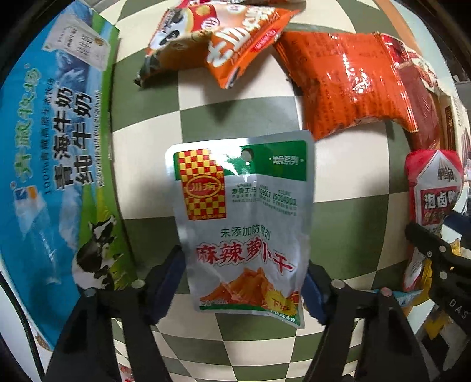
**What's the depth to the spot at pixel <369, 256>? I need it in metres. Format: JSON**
{"estimate_m": 0.115}

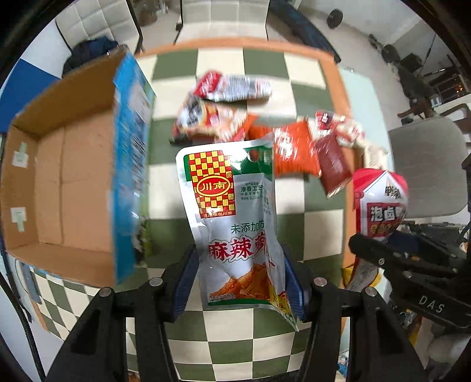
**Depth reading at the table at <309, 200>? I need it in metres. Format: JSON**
{"estimate_m": 0.291}

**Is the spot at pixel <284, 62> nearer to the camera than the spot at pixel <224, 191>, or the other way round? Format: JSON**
{"estimate": "spot at pixel <224, 191>"}

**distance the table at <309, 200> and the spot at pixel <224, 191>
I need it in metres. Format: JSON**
{"estimate_m": 0.227}

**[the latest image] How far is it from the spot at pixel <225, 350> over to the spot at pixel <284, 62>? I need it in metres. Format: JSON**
{"estimate_m": 0.618}

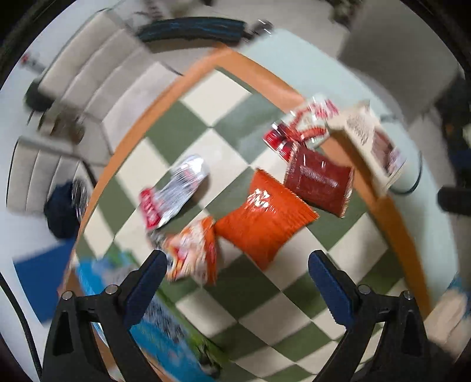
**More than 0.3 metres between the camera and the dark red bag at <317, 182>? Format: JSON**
{"estimate": false}

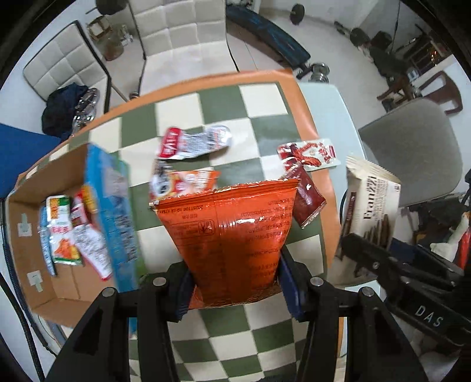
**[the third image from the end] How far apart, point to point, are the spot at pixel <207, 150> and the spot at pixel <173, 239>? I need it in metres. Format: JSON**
{"estimate_m": 0.212}

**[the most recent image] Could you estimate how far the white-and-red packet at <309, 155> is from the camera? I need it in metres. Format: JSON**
{"estimate_m": 0.302}

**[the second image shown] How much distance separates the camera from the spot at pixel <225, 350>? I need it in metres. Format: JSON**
{"estimate_m": 0.275}

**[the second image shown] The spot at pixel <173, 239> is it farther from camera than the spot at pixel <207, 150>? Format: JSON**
{"estimate": true}

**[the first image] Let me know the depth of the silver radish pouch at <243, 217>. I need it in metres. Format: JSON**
{"estimate_m": 0.111}

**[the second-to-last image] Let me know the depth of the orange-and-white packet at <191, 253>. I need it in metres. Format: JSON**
{"estimate_m": 0.193}

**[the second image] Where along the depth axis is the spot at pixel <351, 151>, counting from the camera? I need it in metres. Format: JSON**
{"estimate_m": 0.298}

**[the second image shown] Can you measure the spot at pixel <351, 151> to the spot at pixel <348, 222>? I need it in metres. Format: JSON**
{"estimate_m": 0.140}

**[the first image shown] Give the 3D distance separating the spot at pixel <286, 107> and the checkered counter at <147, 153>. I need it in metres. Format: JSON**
{"estimate_m": 0.097}

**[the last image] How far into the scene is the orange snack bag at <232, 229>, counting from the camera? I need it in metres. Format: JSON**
{"estimate_m": 0.089}

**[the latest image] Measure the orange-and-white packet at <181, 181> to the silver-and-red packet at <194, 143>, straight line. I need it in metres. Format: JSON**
{"estimate_m": 0.068}

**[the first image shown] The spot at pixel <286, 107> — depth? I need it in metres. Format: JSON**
{"estimate_m": 0.098}

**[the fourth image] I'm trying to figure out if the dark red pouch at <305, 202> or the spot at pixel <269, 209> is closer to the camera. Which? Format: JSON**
{"estimate": "spot at pixel <269, 209>"}

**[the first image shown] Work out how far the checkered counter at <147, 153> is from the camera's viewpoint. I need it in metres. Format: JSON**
{"estimate_m": 0.112}

